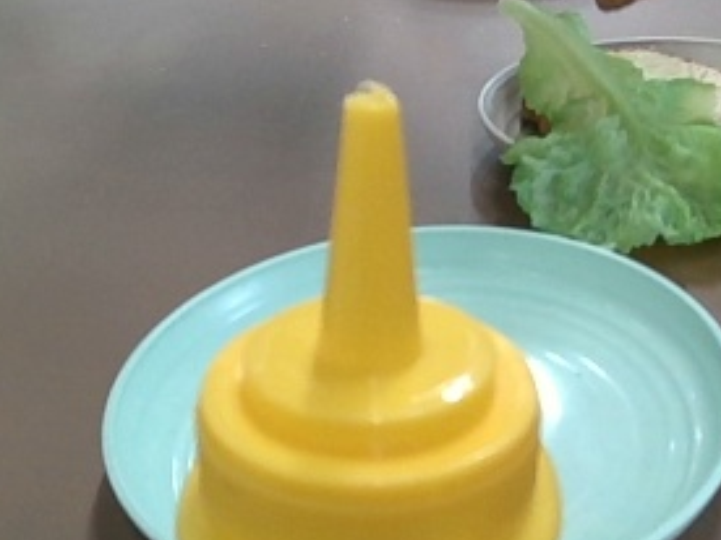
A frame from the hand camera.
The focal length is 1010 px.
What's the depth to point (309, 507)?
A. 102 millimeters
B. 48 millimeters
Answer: A. 102 millimeters
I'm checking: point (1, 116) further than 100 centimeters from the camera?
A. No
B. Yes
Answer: A. No
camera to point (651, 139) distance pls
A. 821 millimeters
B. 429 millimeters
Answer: B. 429 millimeters
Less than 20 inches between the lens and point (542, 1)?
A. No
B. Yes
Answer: A. No
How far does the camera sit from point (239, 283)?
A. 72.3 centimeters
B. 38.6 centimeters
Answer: B. 38.6 centimeters
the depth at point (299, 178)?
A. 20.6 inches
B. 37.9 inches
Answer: A. 20.6 inches
